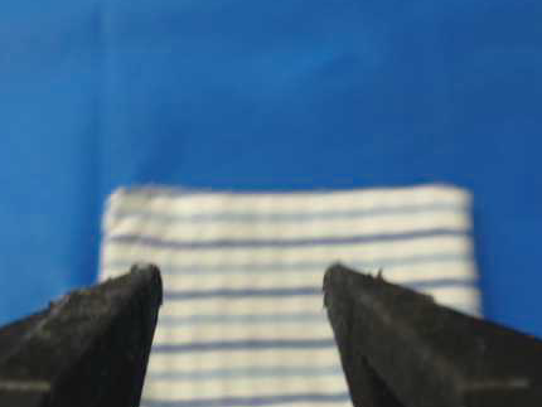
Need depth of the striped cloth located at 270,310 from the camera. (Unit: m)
0.386 meters
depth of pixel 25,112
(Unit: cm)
45.5 centimeters
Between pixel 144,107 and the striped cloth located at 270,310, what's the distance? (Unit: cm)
14.4 centimeters
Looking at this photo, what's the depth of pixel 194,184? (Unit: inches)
16.9 inches
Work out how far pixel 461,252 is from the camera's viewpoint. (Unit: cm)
39.7 centimeters
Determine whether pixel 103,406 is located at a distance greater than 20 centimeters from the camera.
no
